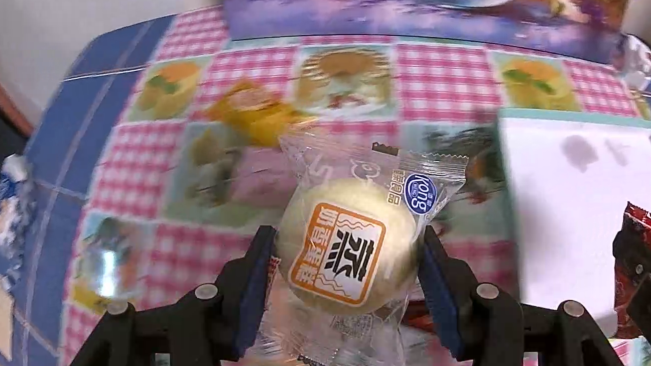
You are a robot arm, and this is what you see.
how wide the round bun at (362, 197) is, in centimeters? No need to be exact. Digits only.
5
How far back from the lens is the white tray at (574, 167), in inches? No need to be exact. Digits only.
10
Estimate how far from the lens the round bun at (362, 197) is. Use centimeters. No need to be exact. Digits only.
11
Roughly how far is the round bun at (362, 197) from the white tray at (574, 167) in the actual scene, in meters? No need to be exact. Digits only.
0.29
